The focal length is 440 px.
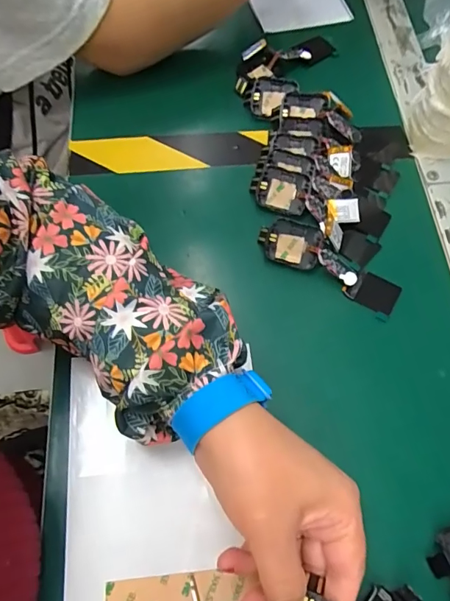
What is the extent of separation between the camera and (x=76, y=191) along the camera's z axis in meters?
0.278

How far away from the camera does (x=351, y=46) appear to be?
451 millimetres

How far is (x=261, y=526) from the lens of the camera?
18.7 centimetres

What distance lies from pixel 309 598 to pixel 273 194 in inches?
11.08

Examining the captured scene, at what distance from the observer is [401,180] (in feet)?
1.261

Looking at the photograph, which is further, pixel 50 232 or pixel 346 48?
pixel 346 48

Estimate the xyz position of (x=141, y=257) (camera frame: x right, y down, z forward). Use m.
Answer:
(-0.049, -0.025, 0.260)

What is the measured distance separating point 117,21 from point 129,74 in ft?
0.184

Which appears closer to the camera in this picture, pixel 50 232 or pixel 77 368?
pixel 50 232

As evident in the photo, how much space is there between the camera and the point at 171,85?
1.417 ft

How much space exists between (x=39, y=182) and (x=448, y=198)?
0.317 meters

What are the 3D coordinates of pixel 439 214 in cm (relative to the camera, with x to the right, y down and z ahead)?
(17.6, -6.9, 36.6)

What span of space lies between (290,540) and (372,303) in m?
0.193

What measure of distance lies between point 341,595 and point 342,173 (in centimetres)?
30.8

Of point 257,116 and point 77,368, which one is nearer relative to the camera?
point 77,368

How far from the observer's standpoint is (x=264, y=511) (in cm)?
18.7

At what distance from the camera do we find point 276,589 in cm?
18.4

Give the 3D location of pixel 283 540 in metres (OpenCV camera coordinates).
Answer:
(0.026, 0.107, 0.187)

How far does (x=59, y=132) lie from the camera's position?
628 mm

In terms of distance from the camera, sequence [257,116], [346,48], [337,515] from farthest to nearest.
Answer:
[346,48], [257,116], [337,515]

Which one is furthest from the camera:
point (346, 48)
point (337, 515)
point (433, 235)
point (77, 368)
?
point (346, 48)

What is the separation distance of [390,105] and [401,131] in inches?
2.58

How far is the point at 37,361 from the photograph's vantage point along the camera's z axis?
1.091 meters
